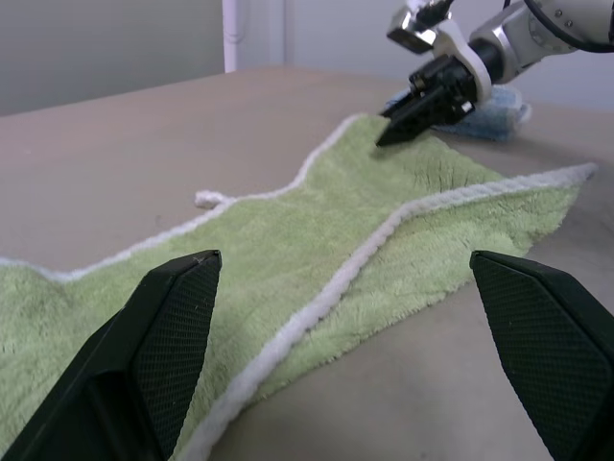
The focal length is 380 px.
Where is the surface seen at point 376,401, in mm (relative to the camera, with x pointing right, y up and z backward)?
(28, -69, -153)

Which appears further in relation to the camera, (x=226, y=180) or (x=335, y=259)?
(x=226, y=180)

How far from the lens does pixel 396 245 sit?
23.9 cm

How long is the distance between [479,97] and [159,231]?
288 mm

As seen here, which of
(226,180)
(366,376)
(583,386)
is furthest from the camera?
(226,180)

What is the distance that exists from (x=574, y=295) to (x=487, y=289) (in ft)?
0.084

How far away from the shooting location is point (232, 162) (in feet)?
1.171

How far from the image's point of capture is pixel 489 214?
0.249m

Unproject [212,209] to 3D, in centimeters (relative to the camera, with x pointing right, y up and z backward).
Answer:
(-7.0, 1.6, -28.3)

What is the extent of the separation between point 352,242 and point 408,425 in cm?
11.9

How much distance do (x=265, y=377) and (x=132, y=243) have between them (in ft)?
0.454

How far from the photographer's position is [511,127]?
41.8 centimetres

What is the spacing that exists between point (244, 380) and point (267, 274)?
7.5 centimetres

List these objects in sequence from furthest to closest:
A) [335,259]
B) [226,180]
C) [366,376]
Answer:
[226,180] → [335,259] → [366,376]

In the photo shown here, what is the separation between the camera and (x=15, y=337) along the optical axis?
147mm

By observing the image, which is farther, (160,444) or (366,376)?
(366,376)

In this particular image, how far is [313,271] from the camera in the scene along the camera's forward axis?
0.216 metres

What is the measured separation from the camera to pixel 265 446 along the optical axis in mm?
136

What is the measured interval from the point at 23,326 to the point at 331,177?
23.6cm

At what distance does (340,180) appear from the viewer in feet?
1.050

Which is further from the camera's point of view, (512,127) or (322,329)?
(512,127)

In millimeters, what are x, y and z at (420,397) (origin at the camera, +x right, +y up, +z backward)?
(47, -68, -155)

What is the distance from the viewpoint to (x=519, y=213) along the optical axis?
24.6cm
